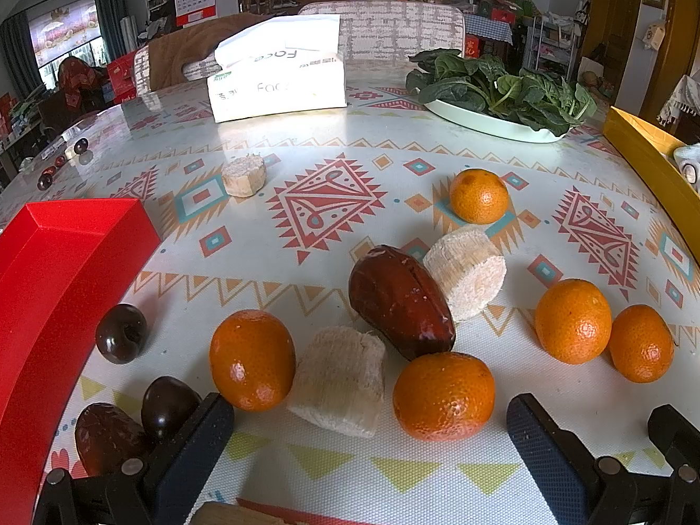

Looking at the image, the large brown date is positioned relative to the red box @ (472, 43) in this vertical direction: down.
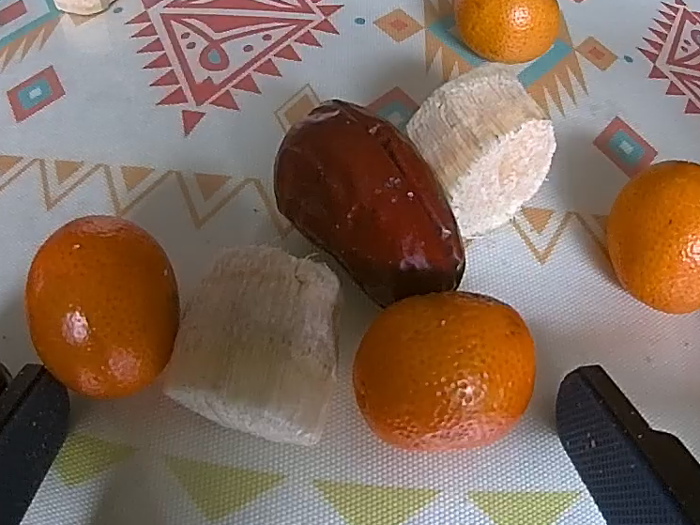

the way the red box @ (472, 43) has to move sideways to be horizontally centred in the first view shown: left.
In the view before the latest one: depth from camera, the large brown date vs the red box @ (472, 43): closer
